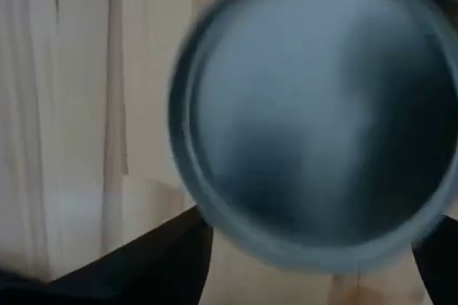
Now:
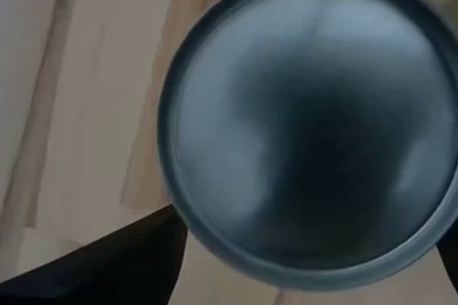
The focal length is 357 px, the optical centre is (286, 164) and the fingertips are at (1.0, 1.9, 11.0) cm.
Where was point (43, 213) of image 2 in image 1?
[132, 160]
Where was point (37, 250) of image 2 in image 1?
[134, 194]
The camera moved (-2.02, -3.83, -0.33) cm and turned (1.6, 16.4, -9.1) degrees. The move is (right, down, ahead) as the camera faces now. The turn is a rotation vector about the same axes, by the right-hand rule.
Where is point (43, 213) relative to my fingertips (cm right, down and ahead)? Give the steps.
In image 1: (132, 160)
Lens distortion: small
With the camera's turn undone = (132, 160) rotated by (-1.6, -16.4, 9.1) degrees = (-8, 132)
Shift in y = 132 − 213 = -81 px
Pixels from centre = 132 − 164 = -32 px
Depth = (focal length × move down − pixels from centre × move ahead) / shift = (357 × (-3.83) − (-32) × (-0.33)) / (-81) = (-1367.31 − 10.56) / (-81) = -1377.87 / (-81) = 17.0 cm
Right of the camera ≈ -11.8 cm
Down from the camera ≈ 2.4 cm
Offset = (right, down, depth) − fingertips = (-11.8, 2.4, 17.0) − (1.0, 1.9, 11.0) = (-12.8, 0.5, 6.0) cm
Would the fingertips close on that exact spot? no
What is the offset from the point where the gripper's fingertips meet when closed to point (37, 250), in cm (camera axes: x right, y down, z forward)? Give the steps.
In image 1: (134, 194)
Lens distortion: small
With the camera's turn undone = (134, 194) rotated by (-1.6, -16.4, 9.1) degrees = (-13, 172)
Shift in y = 172 − 250 = -78 px
Pixels from centre = 172 − 164 = 8 px
Depth = (focal length × move down − pixels from centre × move ahead) / shift = (357 × (-3.83) − 8 × (-0.33)) / (-78) = (-1367.31 − (-2.64)) / (-78) = -1364.67 / (-78) = 17.5 cm
Right of the camera ≈ -12.4 cm
Down from the camera ≈ 4.3 cm
Offset = (right, down, depth) − fingertips = (-12.4, 4.3, 17.5) − (1.0, 1.9, 11.0) = (-13.4, 2.4, 6.5) cm
Would the fingertips close on that exact spot? no
